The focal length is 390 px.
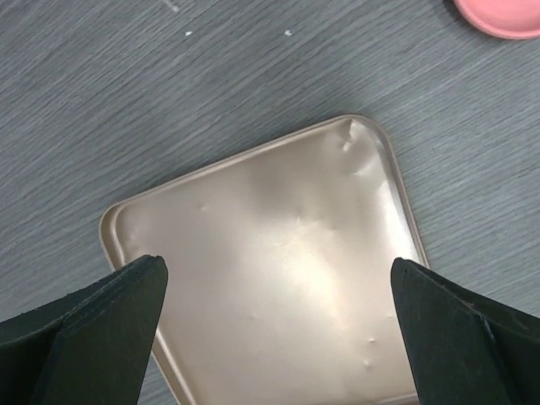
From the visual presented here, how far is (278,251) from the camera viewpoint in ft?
0.79

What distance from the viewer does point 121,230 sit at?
258 mm

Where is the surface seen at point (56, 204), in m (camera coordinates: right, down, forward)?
(-0.141, 0.001, 0.264)

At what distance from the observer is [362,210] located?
0.731 ft

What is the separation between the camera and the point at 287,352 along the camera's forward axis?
0.835 ft

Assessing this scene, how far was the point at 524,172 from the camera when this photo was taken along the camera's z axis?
0.20m

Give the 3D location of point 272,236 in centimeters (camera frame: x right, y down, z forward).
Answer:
(0.1, 2.0, 23.8)

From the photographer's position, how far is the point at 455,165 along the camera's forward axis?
20.8 cm

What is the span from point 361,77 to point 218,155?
9.1 centimetres

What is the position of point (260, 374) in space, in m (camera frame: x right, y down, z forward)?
(-0.006, 0.117, 0.263)

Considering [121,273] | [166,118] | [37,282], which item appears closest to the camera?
[121,273]

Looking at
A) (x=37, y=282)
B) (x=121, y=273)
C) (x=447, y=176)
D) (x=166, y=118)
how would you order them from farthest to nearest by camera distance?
1. (x=37, y=282)
2. (x=166, y=118)
3. (x=447, y=176)
4. (x=121, y=273)

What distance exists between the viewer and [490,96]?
19.7cm

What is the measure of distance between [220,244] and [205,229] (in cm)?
1.3

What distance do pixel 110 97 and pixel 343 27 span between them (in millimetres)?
140

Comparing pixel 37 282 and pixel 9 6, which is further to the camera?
pixel 37 282

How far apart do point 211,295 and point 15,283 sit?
0.15 m

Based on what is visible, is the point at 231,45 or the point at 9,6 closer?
the point at 231,45

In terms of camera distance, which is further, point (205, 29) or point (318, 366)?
point (318, 366)

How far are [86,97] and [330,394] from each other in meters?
0.24

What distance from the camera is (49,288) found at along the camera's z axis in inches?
11.10

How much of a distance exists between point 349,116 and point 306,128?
0.02 m

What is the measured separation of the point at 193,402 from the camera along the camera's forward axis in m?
0.28
